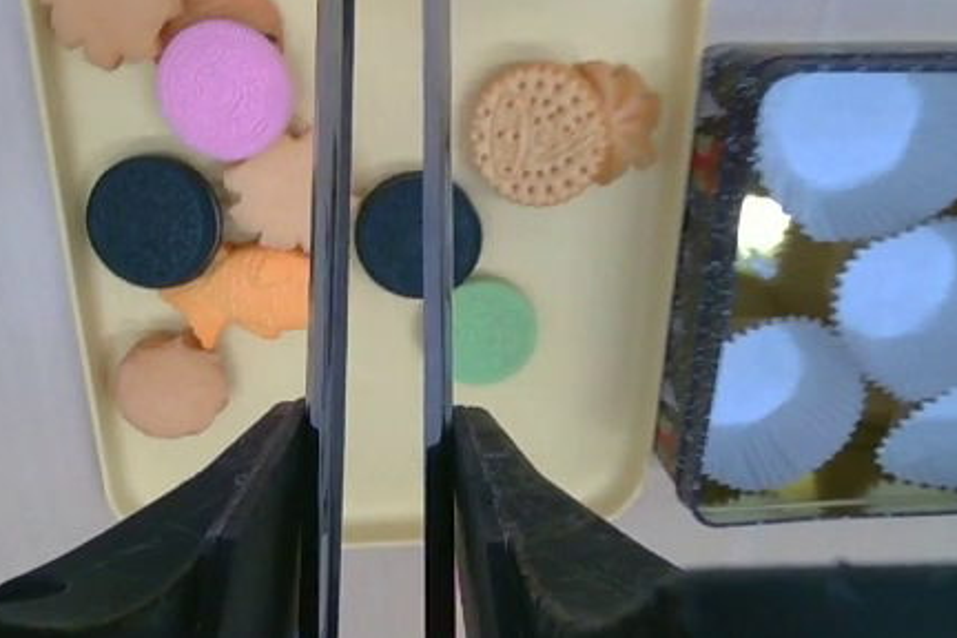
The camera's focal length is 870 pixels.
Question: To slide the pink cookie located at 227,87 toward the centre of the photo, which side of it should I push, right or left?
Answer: Left

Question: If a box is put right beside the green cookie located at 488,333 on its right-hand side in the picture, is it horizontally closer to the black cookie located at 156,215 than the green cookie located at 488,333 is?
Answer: No

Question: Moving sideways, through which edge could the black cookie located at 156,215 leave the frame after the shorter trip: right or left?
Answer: Left

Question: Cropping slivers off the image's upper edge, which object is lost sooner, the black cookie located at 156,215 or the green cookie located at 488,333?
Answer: The black cookie

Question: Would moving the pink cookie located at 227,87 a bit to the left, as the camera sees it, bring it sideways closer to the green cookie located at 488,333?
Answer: No

